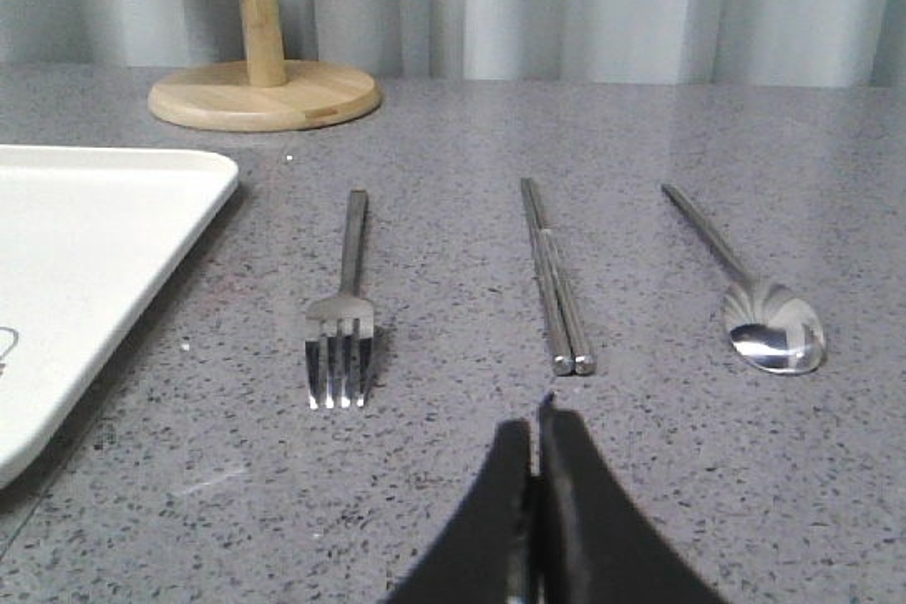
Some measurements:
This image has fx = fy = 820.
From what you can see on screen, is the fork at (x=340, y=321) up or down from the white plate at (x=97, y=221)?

down

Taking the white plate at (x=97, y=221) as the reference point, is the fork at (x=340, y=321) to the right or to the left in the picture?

right

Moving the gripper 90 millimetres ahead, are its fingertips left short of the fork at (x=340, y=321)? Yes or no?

Yes.

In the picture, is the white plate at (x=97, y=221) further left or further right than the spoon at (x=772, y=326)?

left

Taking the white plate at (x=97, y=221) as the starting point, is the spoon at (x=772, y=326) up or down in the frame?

down

